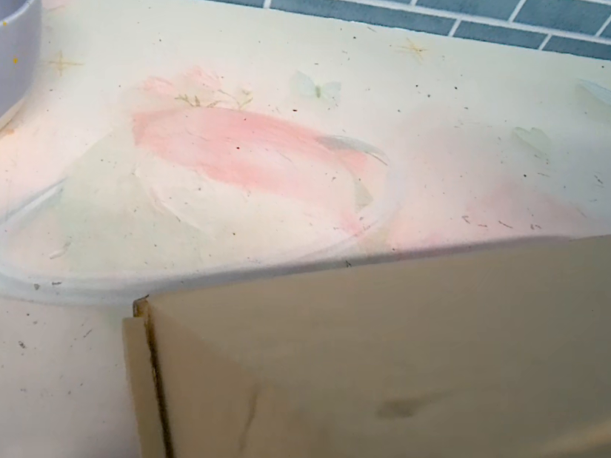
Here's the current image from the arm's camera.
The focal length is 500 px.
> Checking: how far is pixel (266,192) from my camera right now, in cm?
31.0 centimetres
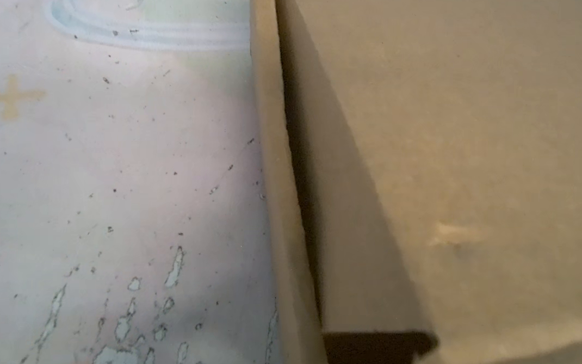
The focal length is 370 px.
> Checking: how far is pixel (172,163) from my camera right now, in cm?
17.2 centimetres
